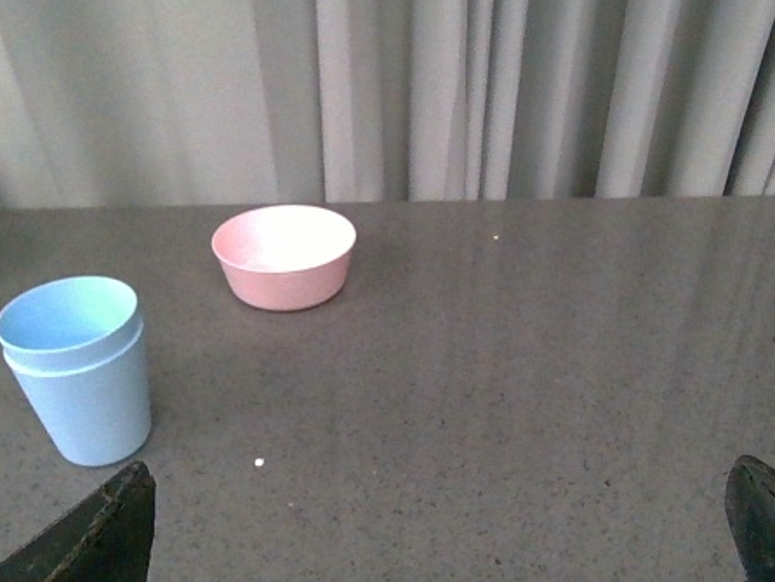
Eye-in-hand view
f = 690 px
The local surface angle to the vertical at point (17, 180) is 5 degrees.
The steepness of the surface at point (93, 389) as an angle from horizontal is 83 degrees.
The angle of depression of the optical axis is 31 degrees.
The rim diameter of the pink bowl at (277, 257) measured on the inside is 4.6 inches.
